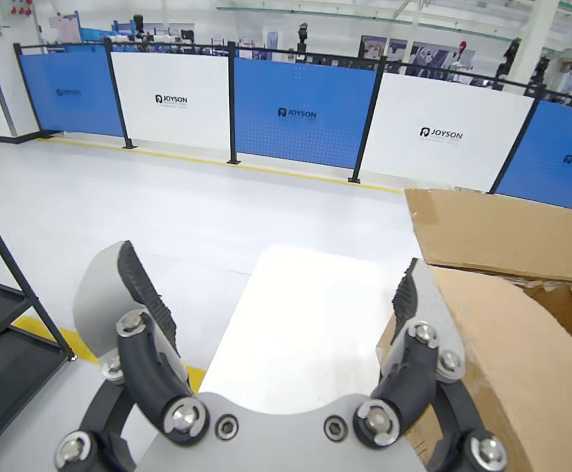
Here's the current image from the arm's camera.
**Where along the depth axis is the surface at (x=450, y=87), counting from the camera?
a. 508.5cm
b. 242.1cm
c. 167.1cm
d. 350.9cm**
b

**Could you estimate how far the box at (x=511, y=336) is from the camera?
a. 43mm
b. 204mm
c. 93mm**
b

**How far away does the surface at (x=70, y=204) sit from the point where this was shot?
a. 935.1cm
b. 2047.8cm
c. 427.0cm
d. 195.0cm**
d

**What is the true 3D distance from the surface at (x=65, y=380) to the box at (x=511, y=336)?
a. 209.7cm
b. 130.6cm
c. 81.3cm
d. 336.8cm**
b

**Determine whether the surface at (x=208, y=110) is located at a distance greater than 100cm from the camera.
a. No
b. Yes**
b

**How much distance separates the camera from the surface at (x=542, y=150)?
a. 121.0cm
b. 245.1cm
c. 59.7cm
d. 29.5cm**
b

